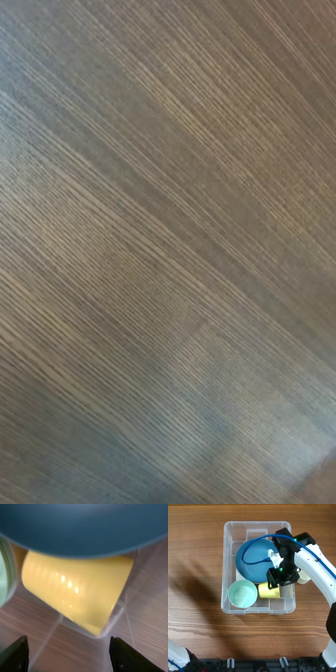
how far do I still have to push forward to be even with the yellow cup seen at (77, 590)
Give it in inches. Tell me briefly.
1.3 inches along the approach axis.
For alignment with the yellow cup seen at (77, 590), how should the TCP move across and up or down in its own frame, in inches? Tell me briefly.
Jog 0.1 inches right and 0.8 inches up.
